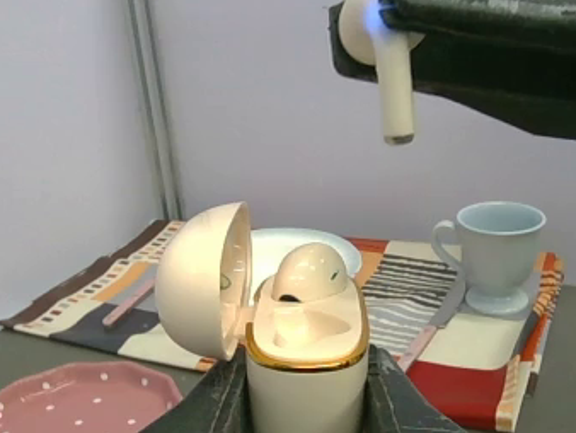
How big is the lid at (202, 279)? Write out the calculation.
Physical size ≈ 2.7 cm
Endpoints: (196, 353), (208, 211)
Size in the image = √((208 − 196)² + (353 − 211)²) = 143 px
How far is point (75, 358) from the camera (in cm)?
66.5
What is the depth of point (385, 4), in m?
0.110
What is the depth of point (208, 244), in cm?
11.5
